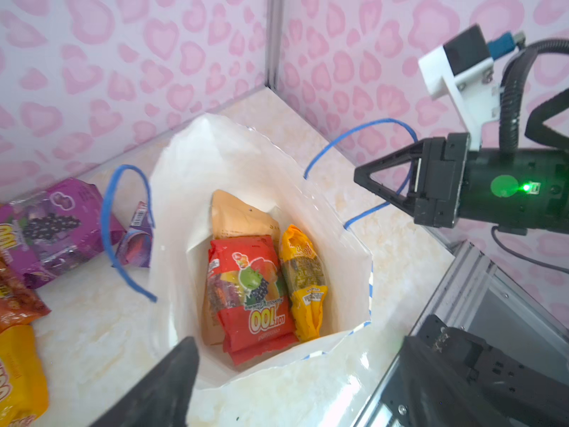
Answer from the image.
### point 133,232 or the yellow-orange packet at 302,281 nearer to camera
yellow-orange packet at 302,281

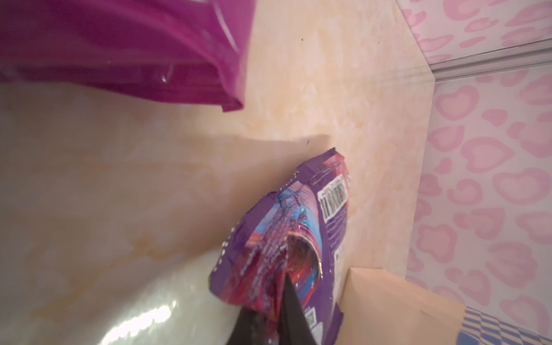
### point 399,172 or the table at 119,179 nearer to camera
table at 119,179

